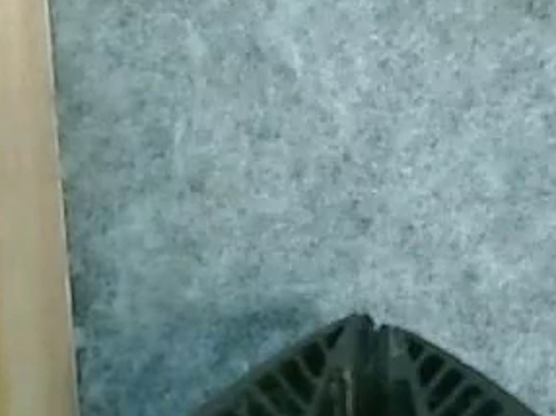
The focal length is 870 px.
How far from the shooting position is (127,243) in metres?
0.161

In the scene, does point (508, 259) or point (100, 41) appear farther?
point (100, 41)

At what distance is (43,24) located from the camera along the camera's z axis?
17.1 centimetres

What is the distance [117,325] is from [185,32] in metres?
0.054

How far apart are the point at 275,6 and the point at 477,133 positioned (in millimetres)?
45

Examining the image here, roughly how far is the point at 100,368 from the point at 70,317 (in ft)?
0.034

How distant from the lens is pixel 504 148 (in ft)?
0.478

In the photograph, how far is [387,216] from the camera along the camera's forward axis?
149 millimetres

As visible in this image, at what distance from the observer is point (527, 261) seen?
14.1cm

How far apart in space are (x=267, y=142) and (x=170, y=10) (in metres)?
0.032

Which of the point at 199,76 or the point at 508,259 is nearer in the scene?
the point at 508,259

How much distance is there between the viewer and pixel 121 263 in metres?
0.160

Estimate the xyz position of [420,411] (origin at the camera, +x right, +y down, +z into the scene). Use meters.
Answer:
(0.017, 0.025, 0.106)

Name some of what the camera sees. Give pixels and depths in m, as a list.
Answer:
- tray [37,158]: 0.164 m

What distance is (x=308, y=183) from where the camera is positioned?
15.4 cm

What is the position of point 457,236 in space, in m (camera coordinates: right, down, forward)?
(0.030, 0.005, 0.145)

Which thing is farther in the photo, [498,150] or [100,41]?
[100,41]

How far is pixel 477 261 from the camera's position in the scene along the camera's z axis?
0.470 feet
